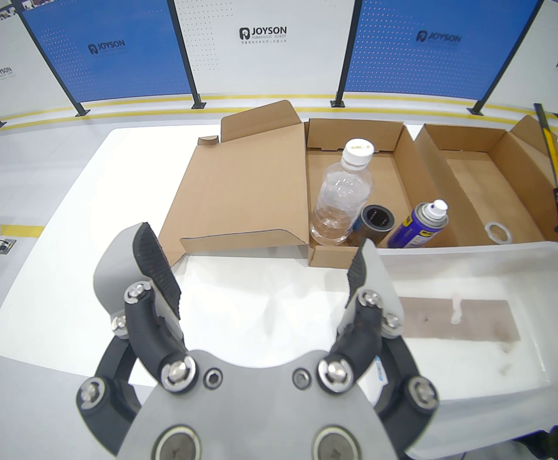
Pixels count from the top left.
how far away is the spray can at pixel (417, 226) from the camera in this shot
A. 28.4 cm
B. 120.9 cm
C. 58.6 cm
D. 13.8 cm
A
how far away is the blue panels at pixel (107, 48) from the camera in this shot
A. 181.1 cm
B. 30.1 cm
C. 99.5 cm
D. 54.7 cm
A
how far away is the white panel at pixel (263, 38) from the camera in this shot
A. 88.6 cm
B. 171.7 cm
B
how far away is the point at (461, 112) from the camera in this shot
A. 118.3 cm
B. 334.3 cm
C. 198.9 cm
C
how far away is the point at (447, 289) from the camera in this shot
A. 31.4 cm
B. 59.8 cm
A
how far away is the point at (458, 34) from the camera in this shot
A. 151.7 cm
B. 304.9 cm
A
